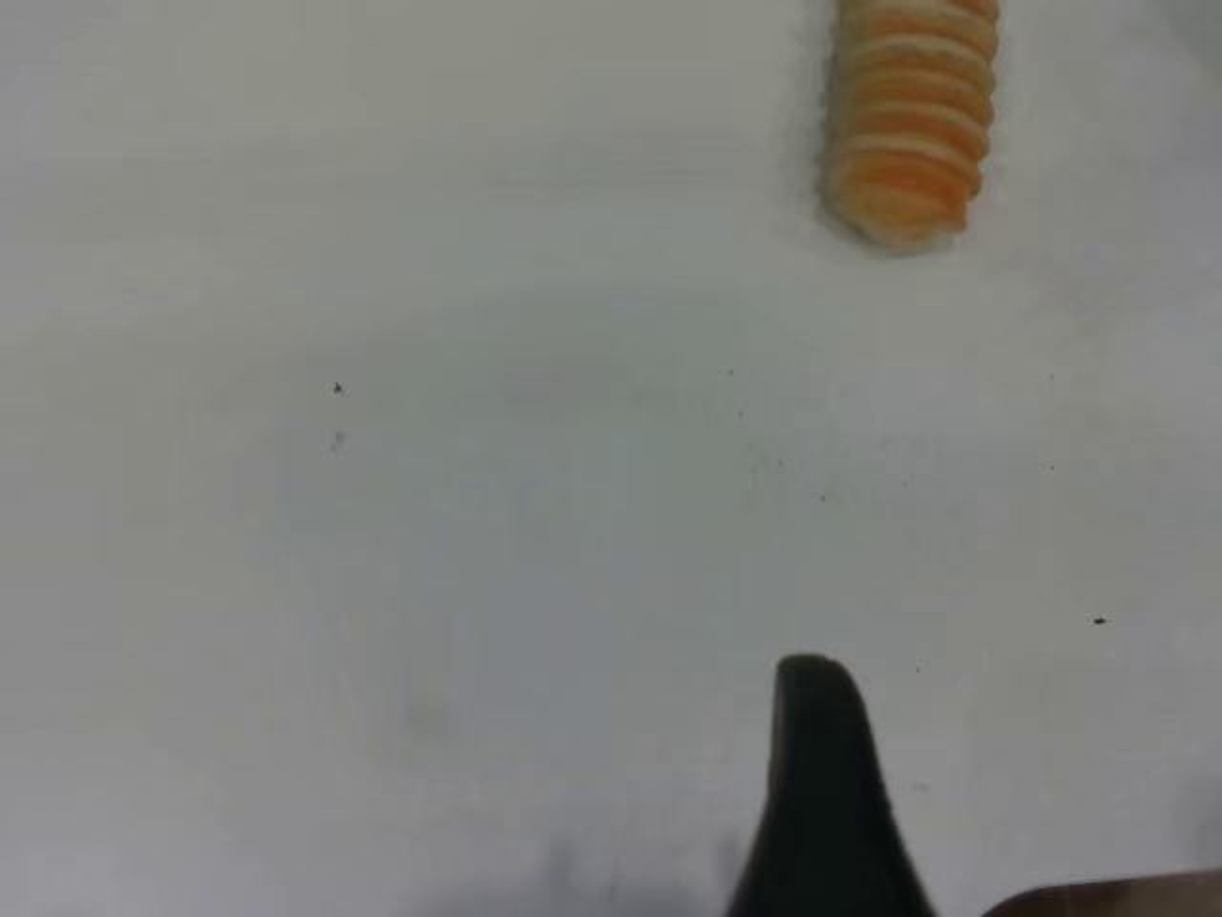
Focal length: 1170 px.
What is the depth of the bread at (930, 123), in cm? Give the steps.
Actual span ≈ 6.4 cm
Opposite edges: (827, 117), (990, 128)
Apparent span = √((990 − 827)² + (128 − 117)²) = 163 px
Depth = focal length × actual span ÷ apparent span = 1170 × 6.4 ÷ 163 = 45.9 cm
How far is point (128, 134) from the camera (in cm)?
49.7
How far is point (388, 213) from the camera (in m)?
0.484
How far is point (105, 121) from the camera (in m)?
0.500
